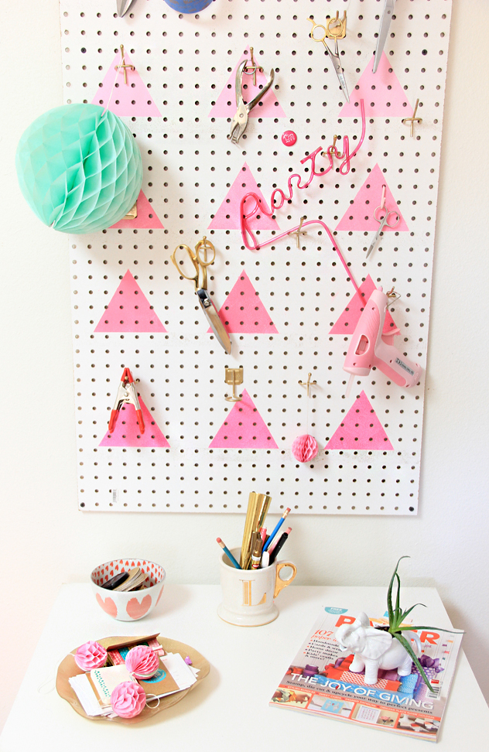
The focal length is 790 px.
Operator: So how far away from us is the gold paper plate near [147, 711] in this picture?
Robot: 1057mm
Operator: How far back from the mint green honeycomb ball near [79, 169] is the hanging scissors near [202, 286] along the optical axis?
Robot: 170mm
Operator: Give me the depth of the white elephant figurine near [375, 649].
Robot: 1099mm
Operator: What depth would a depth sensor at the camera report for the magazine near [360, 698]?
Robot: 1083mm
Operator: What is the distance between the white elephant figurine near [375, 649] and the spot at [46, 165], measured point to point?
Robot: 821mm
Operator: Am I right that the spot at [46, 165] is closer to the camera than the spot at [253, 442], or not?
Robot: yes
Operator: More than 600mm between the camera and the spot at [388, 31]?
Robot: yes
